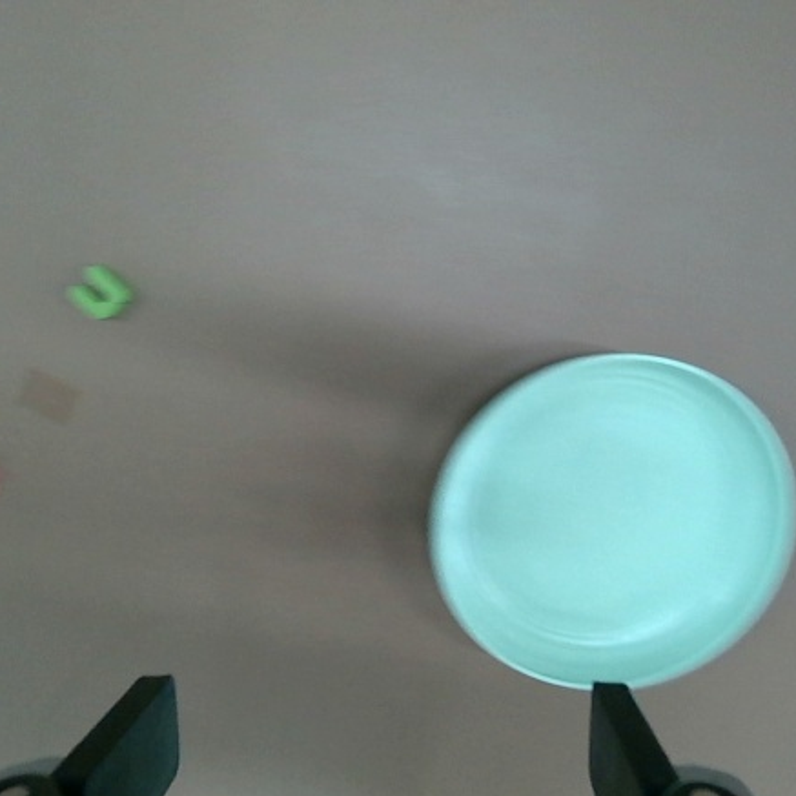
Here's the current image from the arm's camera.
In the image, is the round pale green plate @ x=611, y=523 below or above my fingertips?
above

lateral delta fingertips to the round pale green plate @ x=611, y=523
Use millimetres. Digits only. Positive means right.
114

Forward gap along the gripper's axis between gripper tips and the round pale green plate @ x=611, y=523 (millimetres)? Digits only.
244

